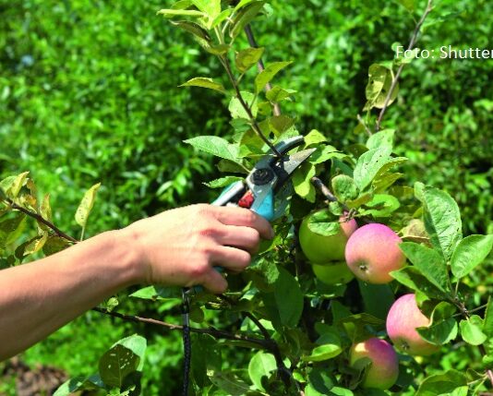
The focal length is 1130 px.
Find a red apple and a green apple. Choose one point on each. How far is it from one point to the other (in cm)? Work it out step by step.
Red apple: pixel (374, 253), depth: about 102.4 cm
Green apple: pixel (325, 243), depth: about 110.4 cm
Difference in the image plane: about 3.9 cm
Depth difference = 110.4 - 102.4 = 8.0 cm
Distance = sqrt(difference in the image plane^2 + depth difference^2) = sqrt(3.9^2 + 8.0^2) = 8.9 cm
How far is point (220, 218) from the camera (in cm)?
103.6
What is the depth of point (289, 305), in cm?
112.5
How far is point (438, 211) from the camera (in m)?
1.024
